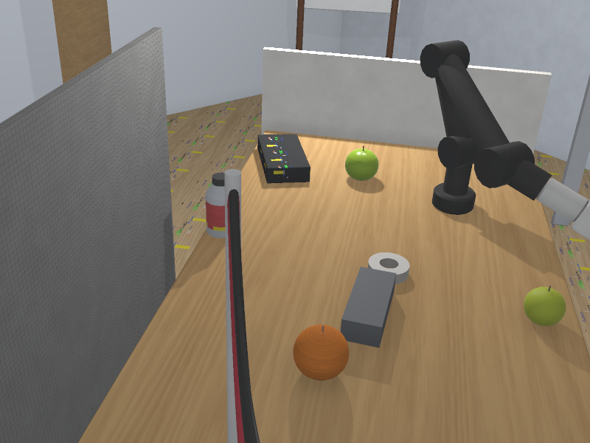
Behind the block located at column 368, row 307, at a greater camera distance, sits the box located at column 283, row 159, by 0.46 m.
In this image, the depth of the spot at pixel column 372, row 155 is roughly 1.42 m.
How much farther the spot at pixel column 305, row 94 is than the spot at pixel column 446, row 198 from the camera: 0.30 m.
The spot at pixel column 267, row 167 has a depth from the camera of 1.40 m.
